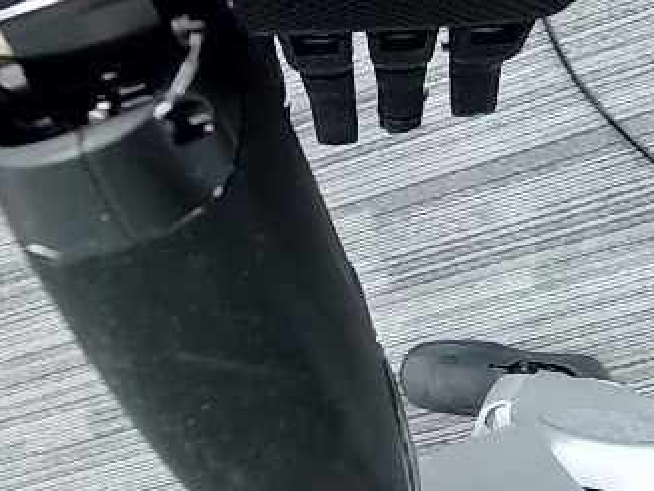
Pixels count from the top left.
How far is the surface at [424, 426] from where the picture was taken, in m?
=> approx. 0.604 m
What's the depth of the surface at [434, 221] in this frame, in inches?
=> approx. 23.3 in
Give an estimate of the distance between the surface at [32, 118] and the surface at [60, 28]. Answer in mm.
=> approx. 11 mm
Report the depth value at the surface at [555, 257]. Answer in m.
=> approx. 0.566 m
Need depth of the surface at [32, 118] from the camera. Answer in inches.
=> approx. 2.6 in
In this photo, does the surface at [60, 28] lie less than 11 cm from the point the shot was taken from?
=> yes
